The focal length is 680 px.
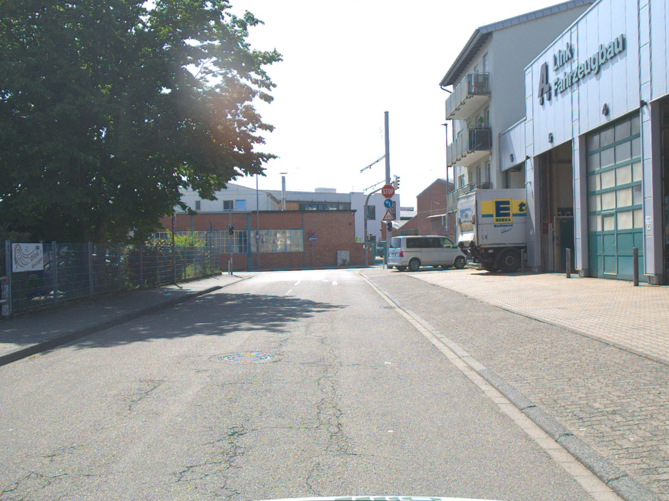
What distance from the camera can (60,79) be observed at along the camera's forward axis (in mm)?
17981

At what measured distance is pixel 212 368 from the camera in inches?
340

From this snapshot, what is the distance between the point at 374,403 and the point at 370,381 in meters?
0.81

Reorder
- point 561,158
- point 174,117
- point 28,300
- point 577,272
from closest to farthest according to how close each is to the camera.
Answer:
point 28,300, point 174,117, point 577,272, point 561,158

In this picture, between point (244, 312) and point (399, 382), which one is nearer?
point (399, 382)

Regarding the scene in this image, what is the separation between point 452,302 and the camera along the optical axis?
690 inches

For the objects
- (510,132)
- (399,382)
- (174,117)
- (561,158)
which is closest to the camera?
(399,382)

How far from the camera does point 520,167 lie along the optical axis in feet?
113

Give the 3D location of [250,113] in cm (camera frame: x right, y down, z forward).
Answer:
(-307, -478, 2476)

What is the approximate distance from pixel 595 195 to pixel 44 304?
1738 centimetres

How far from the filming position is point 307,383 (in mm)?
7672

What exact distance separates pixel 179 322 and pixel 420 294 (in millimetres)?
8312

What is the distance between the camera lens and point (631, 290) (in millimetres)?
16778

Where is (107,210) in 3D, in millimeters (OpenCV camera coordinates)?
(-6713, -1135, 20149)

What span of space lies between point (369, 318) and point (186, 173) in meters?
13.2

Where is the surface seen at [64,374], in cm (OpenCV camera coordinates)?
(-346, 151, 876)

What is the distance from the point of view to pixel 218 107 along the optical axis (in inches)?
798

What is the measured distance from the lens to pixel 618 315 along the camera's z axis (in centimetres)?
1215

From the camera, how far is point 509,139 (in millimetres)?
32473

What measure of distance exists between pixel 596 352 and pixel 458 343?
2.35 m

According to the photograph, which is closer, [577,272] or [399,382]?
[399,382]

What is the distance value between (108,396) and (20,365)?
335 centimetres

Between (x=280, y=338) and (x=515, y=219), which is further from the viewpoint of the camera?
(x=515, y=219)
